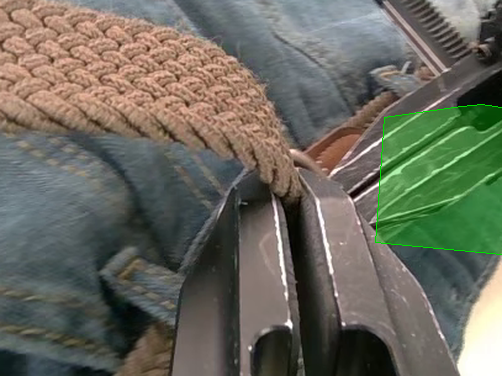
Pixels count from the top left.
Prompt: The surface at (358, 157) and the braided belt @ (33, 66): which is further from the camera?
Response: The surface at (358, 157).

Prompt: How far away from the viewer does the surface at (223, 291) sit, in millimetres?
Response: 65 millimeters.

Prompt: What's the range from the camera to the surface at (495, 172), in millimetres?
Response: 132 millimeters.

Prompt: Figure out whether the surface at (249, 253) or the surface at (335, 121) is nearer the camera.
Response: The surface at (249, 253).

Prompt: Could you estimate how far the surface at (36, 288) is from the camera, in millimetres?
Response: 104 millimeters.

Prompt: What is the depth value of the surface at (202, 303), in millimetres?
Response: 65 millimeters.

